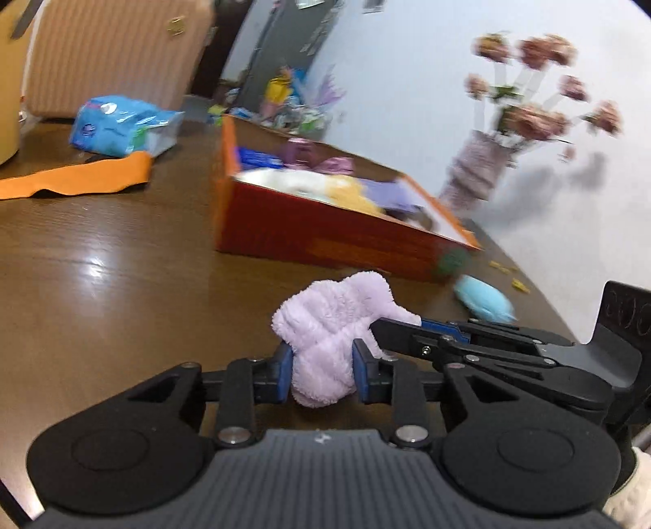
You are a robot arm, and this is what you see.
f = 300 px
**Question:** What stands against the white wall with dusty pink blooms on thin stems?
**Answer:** A vase of flowers

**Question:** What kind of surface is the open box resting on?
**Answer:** It is resting on a shiny, dark brown tabletop.

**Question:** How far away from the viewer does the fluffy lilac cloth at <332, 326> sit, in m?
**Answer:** approx. 0.151 m

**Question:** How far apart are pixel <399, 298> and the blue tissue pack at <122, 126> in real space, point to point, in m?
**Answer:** approx. 0.393 m

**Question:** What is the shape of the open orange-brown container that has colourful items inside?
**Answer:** Rectangular box

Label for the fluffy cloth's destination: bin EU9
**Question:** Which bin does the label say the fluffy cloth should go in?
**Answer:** Bin EU9

